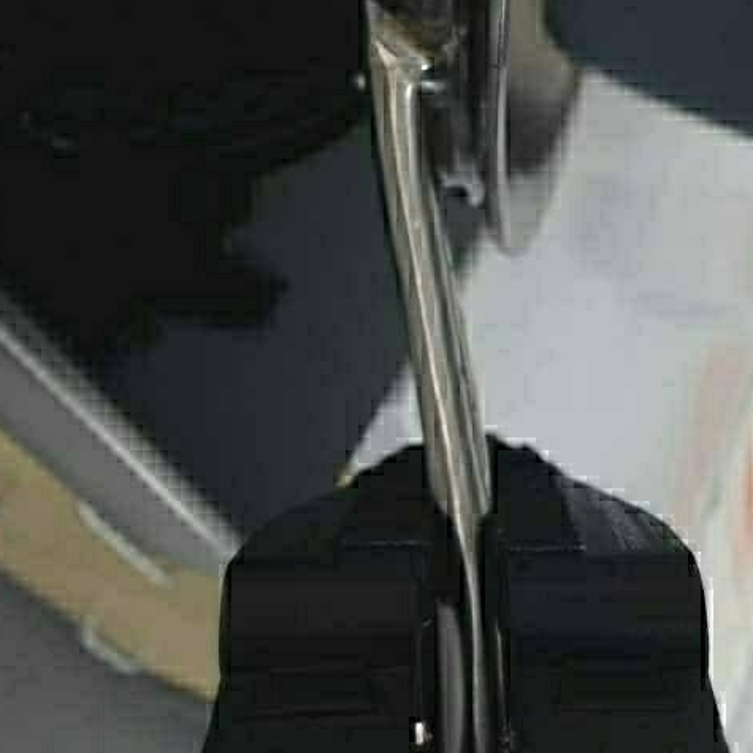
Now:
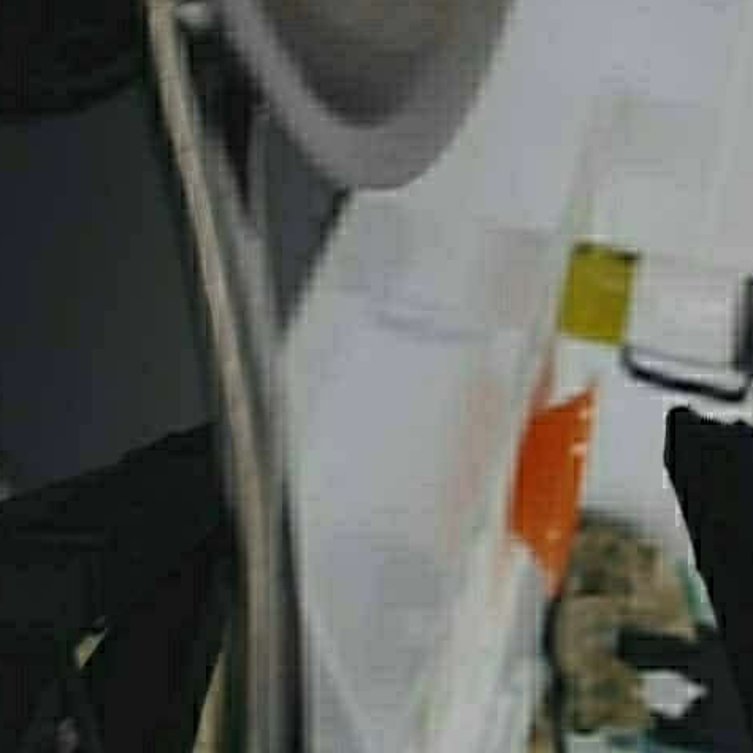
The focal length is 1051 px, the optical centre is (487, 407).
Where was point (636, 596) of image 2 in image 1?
out of view
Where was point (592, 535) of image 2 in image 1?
out of view
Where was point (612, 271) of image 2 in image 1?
out of view
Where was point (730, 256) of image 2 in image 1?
out of view
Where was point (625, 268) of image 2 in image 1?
out of view
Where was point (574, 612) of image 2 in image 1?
out of view
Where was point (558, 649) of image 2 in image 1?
out of view
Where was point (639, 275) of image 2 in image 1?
out of view
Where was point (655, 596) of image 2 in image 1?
out of view
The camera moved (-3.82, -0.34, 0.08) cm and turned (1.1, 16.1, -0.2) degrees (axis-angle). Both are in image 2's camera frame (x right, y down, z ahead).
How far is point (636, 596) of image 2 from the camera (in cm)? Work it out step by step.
In image 1: out of view, so can't triangulate
Depth by eye ≈ 137.3 cm
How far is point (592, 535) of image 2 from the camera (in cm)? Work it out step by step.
In image 1: out of view, so can't triangulate
Depth by eye ≈ 136.5 cm
